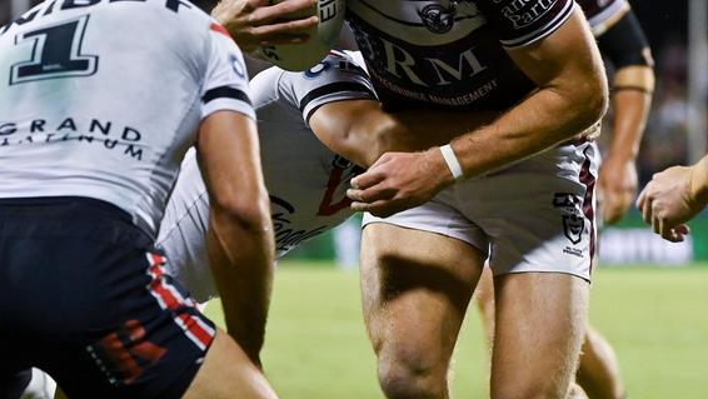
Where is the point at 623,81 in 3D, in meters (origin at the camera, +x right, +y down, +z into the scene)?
(1.25, -0.54, 18.51)

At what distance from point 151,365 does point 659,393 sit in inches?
727

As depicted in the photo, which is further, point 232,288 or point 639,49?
point 639,49

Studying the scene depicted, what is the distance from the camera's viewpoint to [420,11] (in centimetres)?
1262

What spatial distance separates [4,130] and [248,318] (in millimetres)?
802

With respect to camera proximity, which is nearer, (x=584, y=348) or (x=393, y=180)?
(x=393, y=180)

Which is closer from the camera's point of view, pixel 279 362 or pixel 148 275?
pixel 148 275

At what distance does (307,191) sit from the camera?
14.3 meters

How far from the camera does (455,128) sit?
13236 millimetres

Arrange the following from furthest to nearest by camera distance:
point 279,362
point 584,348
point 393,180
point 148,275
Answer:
point 279,362, point 584,348, point 393,180, point 148,275

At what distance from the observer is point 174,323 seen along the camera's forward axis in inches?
379

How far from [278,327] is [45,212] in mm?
27642

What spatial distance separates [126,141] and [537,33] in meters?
2.64

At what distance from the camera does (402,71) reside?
1317 centimetres

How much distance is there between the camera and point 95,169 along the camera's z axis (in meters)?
9.82

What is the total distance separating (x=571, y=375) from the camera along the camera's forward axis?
1309 centimetres

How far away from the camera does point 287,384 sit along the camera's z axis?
2815 cm

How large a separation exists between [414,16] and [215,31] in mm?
2526

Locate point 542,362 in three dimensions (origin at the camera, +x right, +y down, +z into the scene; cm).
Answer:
(61, 53, 1296)

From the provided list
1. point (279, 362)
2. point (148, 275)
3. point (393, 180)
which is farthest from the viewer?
point (279, 362)

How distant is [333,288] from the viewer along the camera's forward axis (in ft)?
161

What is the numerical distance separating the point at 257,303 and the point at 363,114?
3.38 metres

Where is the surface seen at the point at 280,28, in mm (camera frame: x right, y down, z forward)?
(-220, -514, 12000)
